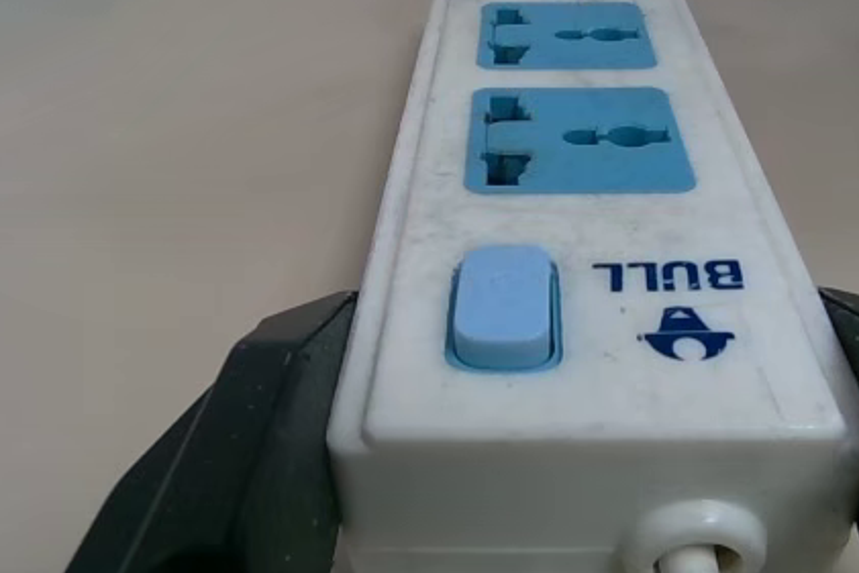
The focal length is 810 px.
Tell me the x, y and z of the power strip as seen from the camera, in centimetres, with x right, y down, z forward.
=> [1.0, 1.3, 8.4]
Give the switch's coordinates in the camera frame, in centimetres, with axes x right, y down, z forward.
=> [0.0, 0.5, 8.9]
